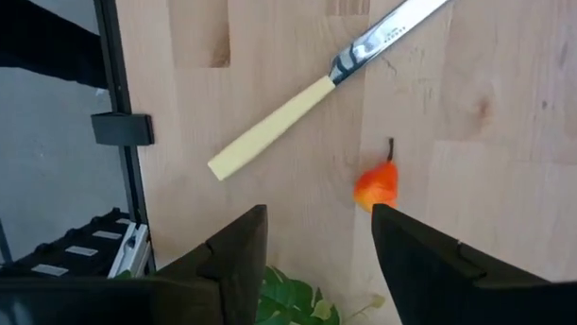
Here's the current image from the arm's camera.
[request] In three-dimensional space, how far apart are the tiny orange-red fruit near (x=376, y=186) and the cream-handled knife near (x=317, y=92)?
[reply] 72 mm
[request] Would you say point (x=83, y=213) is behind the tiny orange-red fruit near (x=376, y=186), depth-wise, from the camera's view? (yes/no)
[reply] yes
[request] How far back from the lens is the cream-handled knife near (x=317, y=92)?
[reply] 201 mm
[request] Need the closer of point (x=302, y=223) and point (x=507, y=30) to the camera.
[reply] point (x=507, y=30)
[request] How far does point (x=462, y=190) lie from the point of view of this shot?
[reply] 203 mm
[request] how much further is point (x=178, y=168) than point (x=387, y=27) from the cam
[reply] 72 mm
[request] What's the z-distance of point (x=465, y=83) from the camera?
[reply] 185 mm
